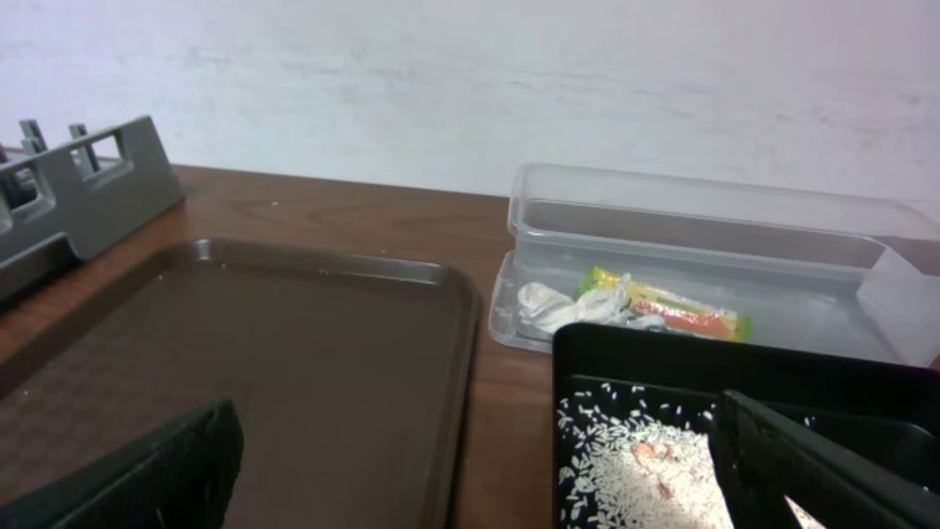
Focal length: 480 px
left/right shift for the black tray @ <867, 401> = 0.266m right.
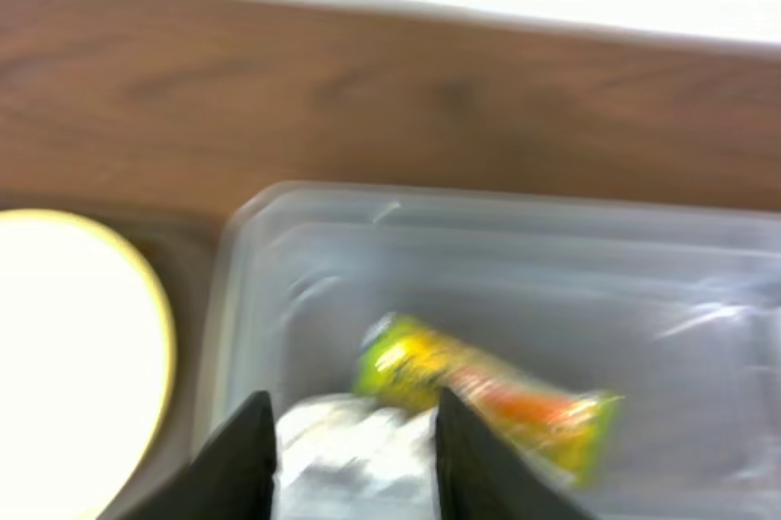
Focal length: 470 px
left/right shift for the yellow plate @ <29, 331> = 0.185m left.
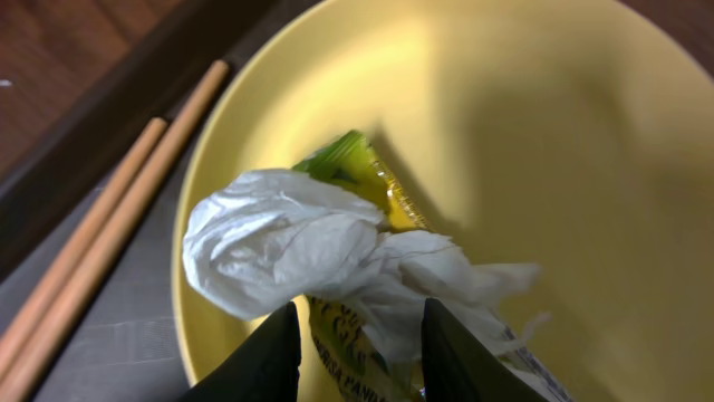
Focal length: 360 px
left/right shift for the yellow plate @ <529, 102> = 0.066m right.
